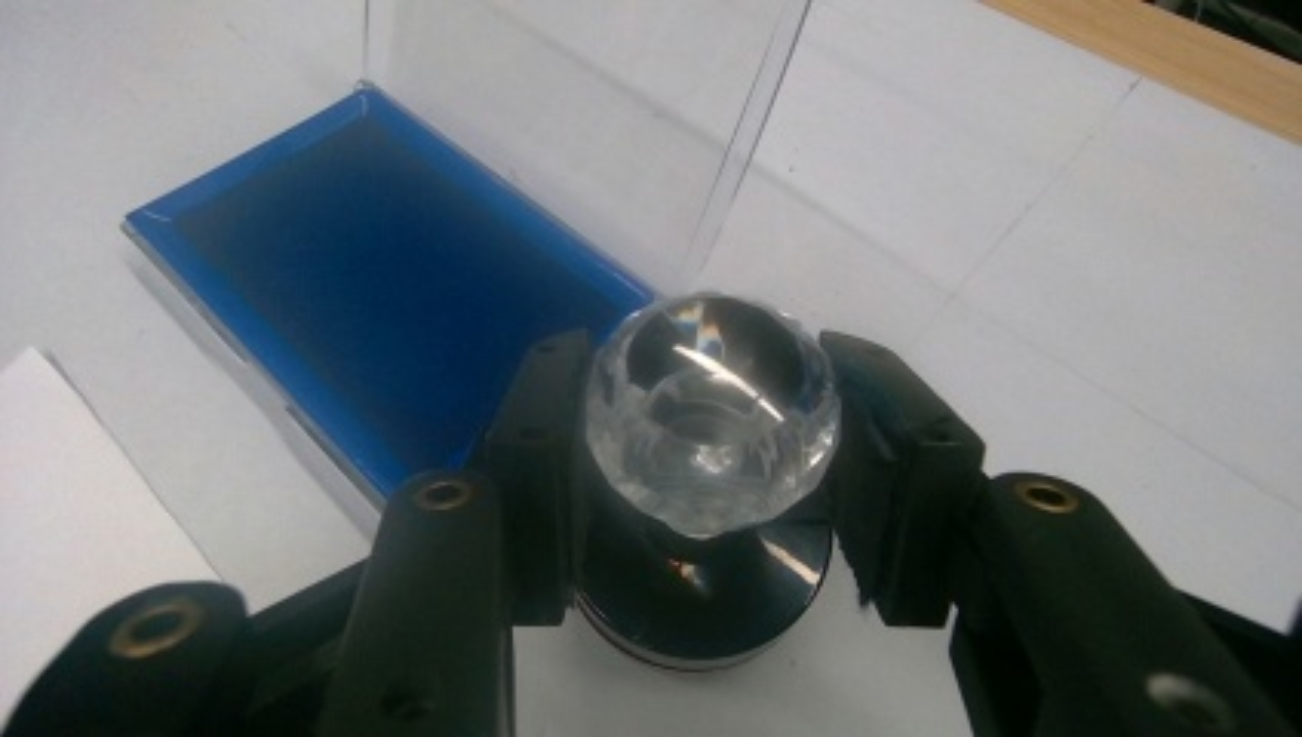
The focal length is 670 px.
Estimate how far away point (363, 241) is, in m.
0.187
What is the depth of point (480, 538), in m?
0.067
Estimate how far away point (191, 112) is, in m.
0.234
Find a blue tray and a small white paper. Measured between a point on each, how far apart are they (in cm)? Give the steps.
Blue tray: at (382, 268), depth ≈ 18.2 cm
Small white paper: at (96, 545), depth ≈ 15.5 cm
Difference in the image plane ≈ 8.9 cm
Depth difference = 18.2 - 15.5 = 2.7 cm
Straight-line distance = √(difference in the image plane² + depth difference²) = √(8.9² + 2.7²) = 9.3 cm
